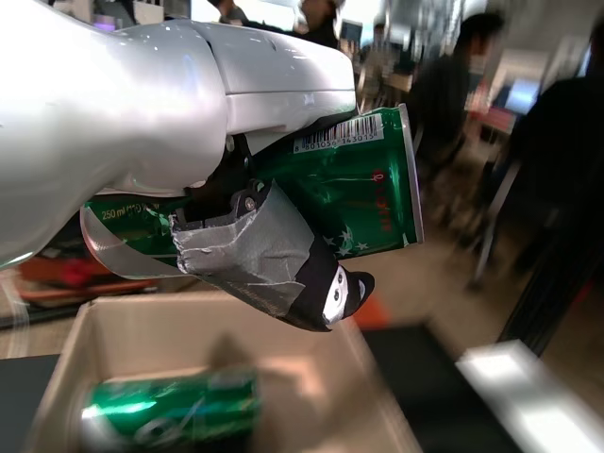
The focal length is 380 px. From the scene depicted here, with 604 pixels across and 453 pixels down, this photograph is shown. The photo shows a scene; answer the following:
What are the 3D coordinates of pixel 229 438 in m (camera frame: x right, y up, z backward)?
(-0.068, -0.177, -0.310)

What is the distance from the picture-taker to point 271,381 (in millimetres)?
376

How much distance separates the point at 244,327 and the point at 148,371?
102 millimetres

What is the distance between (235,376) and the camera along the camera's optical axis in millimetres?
328

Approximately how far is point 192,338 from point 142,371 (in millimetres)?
59

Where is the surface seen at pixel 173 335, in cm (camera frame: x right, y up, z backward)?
(-13.3, -10.5, -35.7)

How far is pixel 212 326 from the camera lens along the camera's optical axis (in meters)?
0.364

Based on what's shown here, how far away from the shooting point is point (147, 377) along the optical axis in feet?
1.194

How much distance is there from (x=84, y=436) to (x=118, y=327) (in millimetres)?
92

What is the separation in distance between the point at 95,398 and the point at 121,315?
7.2 centimetres

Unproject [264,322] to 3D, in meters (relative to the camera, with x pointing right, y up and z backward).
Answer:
(-0.047, -0.096, -0.376)

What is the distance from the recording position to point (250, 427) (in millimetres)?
311

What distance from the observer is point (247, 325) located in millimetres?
373

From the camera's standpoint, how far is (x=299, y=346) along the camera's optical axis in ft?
1.313

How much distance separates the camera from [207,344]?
0.371 metres

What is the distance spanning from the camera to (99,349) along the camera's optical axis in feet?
1.099
